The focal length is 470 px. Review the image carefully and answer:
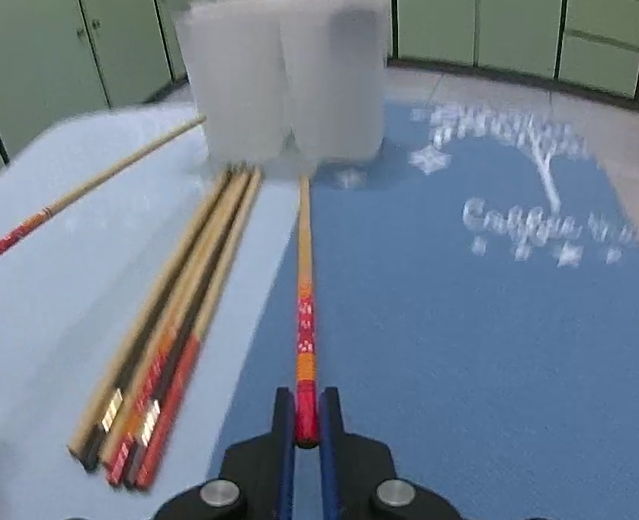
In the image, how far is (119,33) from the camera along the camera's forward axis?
5.259ft

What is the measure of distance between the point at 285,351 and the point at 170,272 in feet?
0.298

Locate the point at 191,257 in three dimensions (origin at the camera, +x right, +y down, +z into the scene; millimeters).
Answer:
(-75, -2, 270)

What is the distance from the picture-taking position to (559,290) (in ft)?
0.760

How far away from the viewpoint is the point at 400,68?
2.013 metres

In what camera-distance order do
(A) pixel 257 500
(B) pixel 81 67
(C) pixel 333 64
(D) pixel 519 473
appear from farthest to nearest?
(B) pixel 81 67, (C) pixel 333 64, (D) pixel 519 473, (A) pixel 257 500

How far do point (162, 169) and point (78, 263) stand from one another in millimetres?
117

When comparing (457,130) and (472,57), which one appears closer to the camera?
(457,130)

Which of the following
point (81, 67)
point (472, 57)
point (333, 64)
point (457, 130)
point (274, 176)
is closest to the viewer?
point (333, 64)

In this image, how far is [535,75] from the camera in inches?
70.13

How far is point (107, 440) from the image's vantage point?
181 millimetres

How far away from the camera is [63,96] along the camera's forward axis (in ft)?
4.723

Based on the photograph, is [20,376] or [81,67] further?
[81,67]

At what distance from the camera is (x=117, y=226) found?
31.1cm

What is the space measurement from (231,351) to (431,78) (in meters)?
1.953

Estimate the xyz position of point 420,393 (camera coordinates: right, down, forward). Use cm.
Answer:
(4.4, 5.8, 19.4)

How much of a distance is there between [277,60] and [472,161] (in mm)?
161

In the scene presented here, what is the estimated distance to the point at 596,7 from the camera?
145.7cm

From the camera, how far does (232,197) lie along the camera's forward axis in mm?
313

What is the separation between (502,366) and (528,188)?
0.521 feet

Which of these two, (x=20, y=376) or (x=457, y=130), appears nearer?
(x=20, y=376)

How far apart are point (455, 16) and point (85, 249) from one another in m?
1.950

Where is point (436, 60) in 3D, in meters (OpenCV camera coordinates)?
(0.531, -0.905, 1.939)
